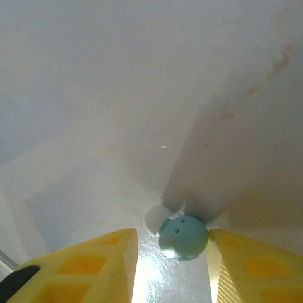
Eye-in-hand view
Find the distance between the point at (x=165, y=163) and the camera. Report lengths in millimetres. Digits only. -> 87
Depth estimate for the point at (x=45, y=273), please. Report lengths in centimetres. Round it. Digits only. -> 6
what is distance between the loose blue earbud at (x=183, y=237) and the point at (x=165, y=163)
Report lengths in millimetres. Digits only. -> 26
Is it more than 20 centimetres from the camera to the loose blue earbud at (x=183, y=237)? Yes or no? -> No
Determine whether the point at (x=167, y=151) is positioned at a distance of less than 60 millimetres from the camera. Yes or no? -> No
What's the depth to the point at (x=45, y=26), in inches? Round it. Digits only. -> 3
